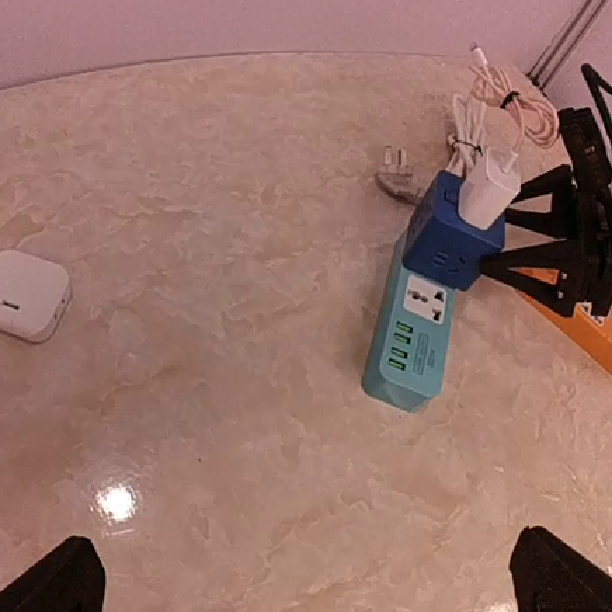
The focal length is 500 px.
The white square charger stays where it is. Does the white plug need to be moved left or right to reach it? left
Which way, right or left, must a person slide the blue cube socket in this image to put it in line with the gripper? left
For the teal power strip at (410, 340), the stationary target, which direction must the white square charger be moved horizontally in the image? right
